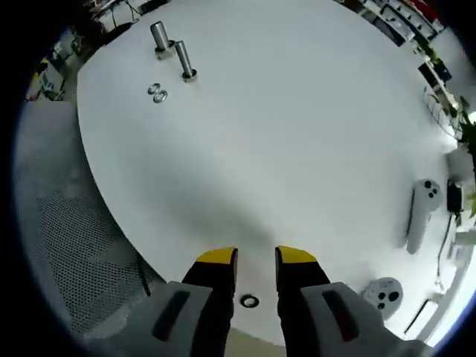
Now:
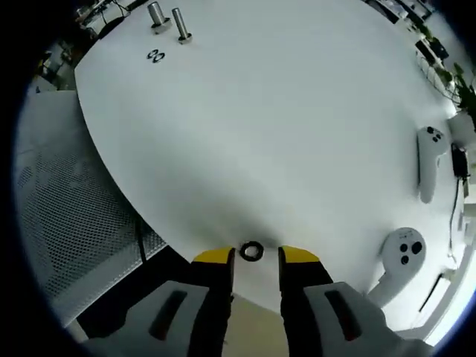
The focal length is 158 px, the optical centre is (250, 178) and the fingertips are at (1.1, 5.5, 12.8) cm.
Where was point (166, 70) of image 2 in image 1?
[167, 113]
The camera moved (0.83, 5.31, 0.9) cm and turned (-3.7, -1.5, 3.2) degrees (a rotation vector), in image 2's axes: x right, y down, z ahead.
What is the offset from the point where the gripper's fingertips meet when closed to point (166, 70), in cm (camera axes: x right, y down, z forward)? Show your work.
Same point in image 1: (167, 113)
Lens distortion: too large to triangulate
Depth by eye ~ 13.6 cm
Right of the camera ~ -10.1 cm
Down from the camera ~ -13.0 cm
Offset = (right, down, depth) - fingertips = (-10.1, -13.0, 13.6) - (1.1, 5.5, 12.8) = (-11.2, -18.5, 0.8) cm
Between the fingers? no
